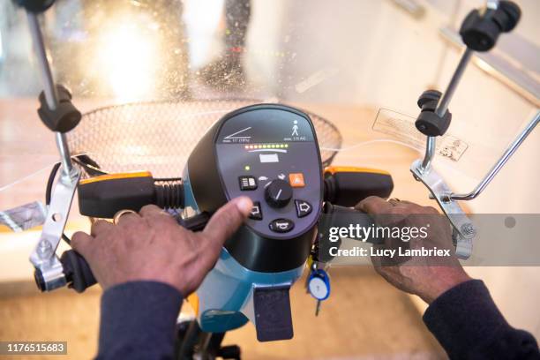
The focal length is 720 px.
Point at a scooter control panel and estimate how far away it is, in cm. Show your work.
Pixel: (272, 168)
Opposite edges: (249, 108), (298, 235)
Size in the image = √((298 − 249)² + (235 − 108)²) = 136 px
True size ≈ 13.5 cm
Depth = focal length × true size ÷ size in the image = 720 × 13.5 ÷ 136 = 71.5 cm
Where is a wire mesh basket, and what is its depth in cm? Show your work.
Pixel: (162, 134)
Opposite edges: (67, 137), (337, 129)
Size in the image = √((337 − 67)² + (137 − 129)²) = 270 px
True size ≈ 35.0 cm
Depth = focal length × true size ÷ size in the image = 720 × 35.0 ÷ 270 = 93.3 cm
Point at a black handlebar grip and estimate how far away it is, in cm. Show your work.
Pixel: (84, 271)
Opposite edges: (38, 285), (209, 216)
Size in the image = √((209 − 38)² + (285 − 216)²) = 184 px
True size ≈ 17.1 cm
Depth = focal length × true size ÷ size in the image = 720 × 17.1 ÷ 184 = 66.9 cm
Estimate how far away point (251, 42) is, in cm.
94.4
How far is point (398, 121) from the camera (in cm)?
82.2
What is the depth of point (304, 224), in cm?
67.8
